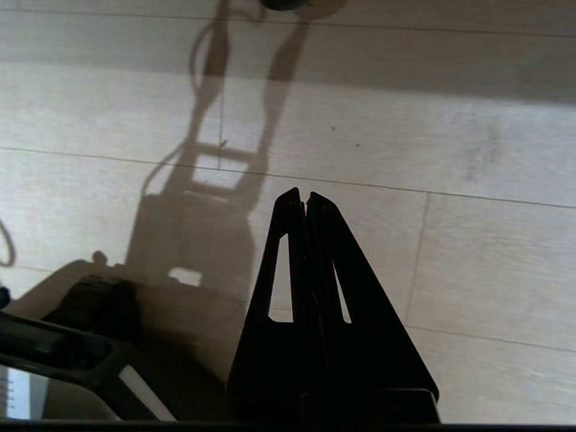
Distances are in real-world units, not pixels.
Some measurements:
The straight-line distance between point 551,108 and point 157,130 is 52.0 cm.
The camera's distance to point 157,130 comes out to 55.9 cm.
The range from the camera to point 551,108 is 48.6 cm.
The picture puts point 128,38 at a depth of 53.5 cm.
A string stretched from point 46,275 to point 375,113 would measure 58.7 cm.
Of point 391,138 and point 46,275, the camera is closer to point 391,138.
